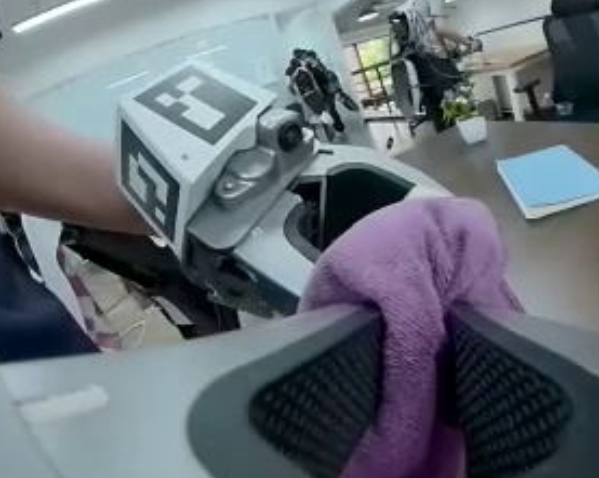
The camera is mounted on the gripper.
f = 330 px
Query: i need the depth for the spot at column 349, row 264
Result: 117 mm
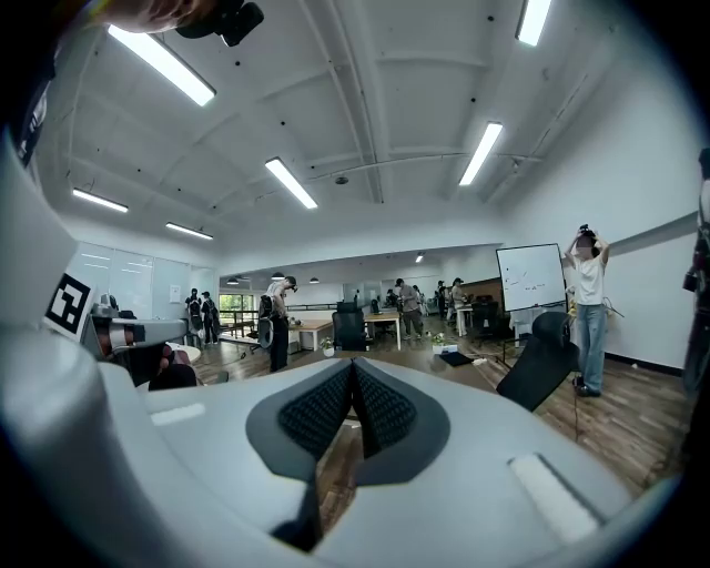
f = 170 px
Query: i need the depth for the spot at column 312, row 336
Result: 3641 mm
